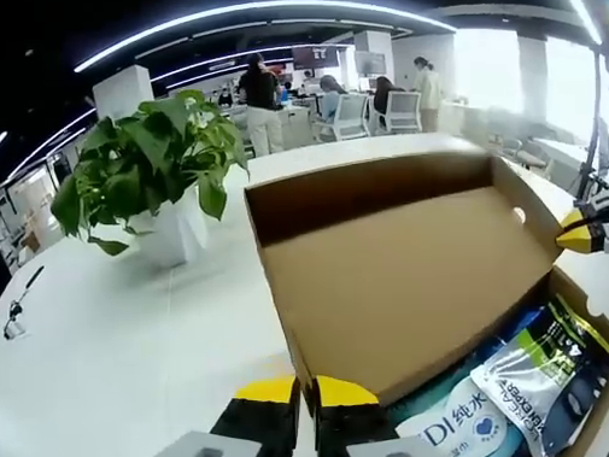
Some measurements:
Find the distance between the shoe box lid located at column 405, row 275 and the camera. Approx. 18.3cm.
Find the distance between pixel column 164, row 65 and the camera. Approx. 441.2cm.
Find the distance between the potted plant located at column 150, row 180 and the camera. Approx. 29.9cm.
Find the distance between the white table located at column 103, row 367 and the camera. Approx. 24.1cm.
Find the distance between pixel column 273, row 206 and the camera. Approx. 20.4cm.
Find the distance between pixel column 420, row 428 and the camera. Approx. 13.4cm.
